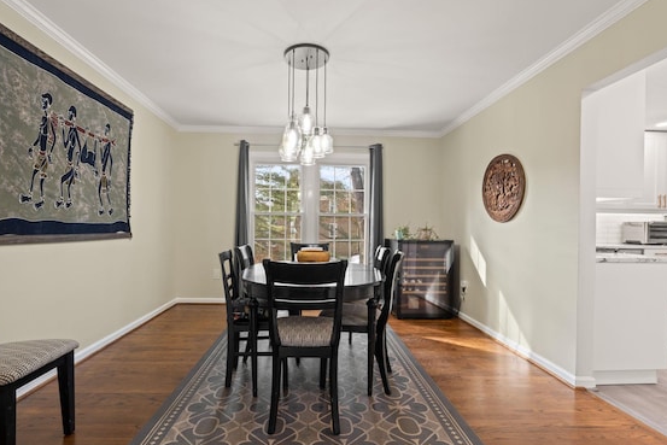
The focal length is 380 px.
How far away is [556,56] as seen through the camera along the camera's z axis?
10.0 feet

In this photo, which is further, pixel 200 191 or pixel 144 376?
pixel 200 191

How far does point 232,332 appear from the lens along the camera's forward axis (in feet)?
8.64

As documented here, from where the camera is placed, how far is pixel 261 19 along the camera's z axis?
8.40ft

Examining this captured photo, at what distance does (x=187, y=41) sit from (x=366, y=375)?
2.89 metres

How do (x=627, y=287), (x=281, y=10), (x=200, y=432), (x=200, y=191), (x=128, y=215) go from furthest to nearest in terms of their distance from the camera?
(x=200, y=191) > (x=128, y=215) > (x=627, y=287) > (x=281, y=10) > (x=200, y=432)

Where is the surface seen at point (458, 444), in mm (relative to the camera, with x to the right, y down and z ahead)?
(653, 1164, 1986)

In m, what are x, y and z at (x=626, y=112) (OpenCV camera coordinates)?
(2.23, -0.84, 3.01)

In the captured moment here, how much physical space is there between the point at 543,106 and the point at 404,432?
9.13ft

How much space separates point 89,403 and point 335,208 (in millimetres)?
3885

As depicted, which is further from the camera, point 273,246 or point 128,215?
point 273,246

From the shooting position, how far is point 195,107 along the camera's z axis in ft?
14.7

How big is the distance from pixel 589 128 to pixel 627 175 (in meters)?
0.56

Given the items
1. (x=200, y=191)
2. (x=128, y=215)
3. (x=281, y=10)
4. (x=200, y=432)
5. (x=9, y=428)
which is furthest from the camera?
(x=200, y=191)

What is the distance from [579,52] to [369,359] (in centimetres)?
267

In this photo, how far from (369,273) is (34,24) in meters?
2.92

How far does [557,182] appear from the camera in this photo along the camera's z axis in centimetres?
306

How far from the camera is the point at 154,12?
2.47 m

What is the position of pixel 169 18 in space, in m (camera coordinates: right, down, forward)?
(-1.12, -1.38, 2.54)

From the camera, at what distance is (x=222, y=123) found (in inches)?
203

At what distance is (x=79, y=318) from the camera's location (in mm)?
2985

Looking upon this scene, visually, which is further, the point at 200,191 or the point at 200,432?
the point at 200,191

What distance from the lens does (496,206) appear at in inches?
158
